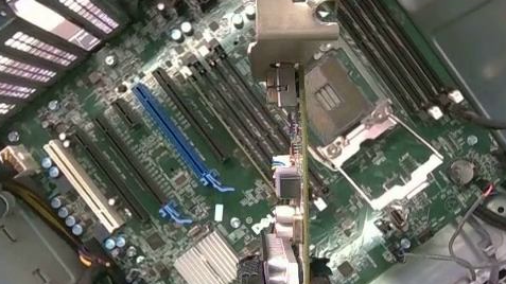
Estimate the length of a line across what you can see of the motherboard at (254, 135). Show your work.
True size: about 29.4 cm
Edge pixels: (137, 3), (378, 276)
Apparent size = sqrt((378 - 137)^2 + (276 - 3)^2) = 364 px
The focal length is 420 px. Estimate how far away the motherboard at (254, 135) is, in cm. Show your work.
Depth = focal length * true size / apparent size = 420 * 29.4 / 364 = 33.9 cm
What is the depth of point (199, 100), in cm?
33.4
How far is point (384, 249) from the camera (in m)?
0.341
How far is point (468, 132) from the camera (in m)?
0.339
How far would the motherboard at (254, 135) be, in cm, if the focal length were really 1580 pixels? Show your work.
Depth = focal length * true size / apparent size = 1580 * 29.4 / 364 = 127.6 cm
